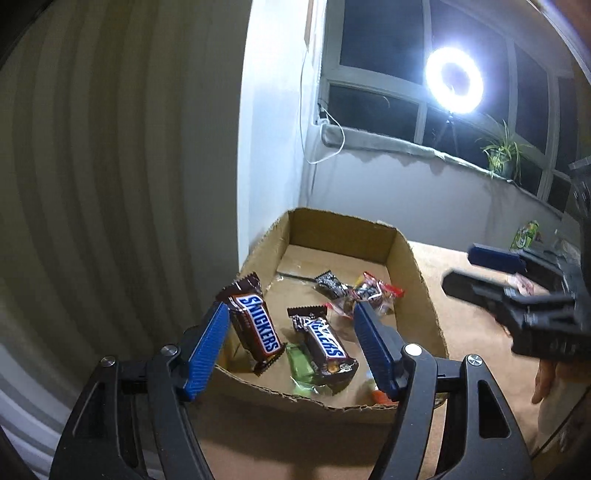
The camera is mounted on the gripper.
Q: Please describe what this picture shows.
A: An open gripper with blue pads is positioned over a cardboard box containing Snickers bars and other wrapped sweets, with a lit ring light by a dark window in the background.
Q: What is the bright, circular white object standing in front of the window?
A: A ring light
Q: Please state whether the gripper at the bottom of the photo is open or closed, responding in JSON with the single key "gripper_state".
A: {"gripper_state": "open"}
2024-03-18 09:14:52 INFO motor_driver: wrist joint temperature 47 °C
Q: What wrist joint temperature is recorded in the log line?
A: The recorded wrist joint temperature is 47 °C.
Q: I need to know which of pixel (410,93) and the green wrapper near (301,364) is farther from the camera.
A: Pixel (410,93).
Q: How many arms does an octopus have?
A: An octopus has eight arms.
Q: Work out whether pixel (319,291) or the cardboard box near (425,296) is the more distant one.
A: Pixel (319,291).
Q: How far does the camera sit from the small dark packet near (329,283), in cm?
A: 26.7 centimetres.
